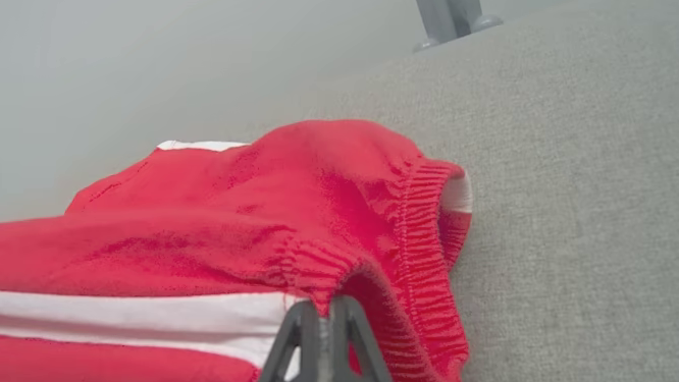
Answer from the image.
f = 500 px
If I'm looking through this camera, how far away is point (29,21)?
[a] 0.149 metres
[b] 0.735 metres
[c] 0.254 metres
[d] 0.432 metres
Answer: b
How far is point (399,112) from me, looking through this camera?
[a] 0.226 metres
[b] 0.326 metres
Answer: b
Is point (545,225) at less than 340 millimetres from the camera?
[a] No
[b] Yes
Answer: b
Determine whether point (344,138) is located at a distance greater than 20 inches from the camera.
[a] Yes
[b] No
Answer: b
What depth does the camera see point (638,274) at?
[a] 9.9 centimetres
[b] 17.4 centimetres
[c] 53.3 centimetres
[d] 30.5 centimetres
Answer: b
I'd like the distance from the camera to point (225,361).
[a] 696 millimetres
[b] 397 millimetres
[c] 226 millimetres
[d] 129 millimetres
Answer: d
